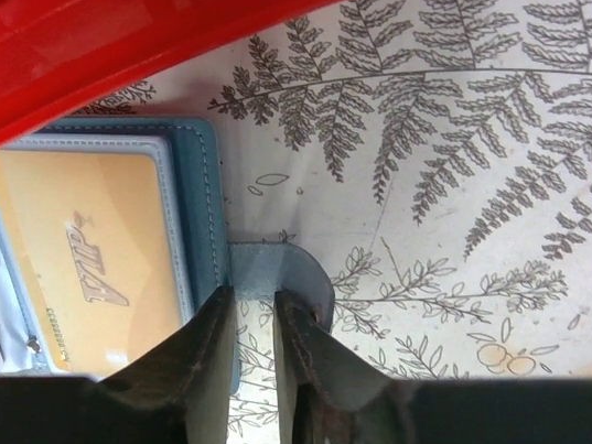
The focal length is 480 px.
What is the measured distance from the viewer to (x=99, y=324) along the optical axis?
15.3 centimetres

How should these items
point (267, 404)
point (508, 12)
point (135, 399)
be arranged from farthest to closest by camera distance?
point (267, 404) → point (508, 12) → point (135, 399)

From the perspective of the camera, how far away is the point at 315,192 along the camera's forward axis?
136mm

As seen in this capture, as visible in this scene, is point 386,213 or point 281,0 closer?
point 281,0

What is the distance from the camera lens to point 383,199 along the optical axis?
0.136m

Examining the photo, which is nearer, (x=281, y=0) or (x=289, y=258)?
(x=281, y=0)

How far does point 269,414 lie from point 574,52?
0.151 metres

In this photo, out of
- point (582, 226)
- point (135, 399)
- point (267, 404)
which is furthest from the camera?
point (267, 404)

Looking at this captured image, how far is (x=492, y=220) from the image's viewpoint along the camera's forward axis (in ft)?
0.446

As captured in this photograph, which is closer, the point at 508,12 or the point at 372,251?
the point at 508,12

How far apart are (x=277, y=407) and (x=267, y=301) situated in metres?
0.050

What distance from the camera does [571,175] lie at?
128mm

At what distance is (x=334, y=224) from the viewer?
0.140m

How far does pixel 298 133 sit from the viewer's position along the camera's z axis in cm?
12.9

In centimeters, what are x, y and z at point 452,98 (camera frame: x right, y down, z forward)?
(3.8, -3.0, 12.2)

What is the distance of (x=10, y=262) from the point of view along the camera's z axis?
146 mm

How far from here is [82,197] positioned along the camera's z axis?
0.131 meters

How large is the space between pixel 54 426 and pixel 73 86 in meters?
0.078

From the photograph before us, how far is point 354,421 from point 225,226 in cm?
10.3

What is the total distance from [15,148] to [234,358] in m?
0.099

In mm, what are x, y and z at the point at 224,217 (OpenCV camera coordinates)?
(-21, -1, 138)

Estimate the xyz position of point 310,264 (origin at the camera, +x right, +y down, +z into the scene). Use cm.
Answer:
(0.4, 1.3, 14.7)

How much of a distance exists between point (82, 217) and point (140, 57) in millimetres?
62
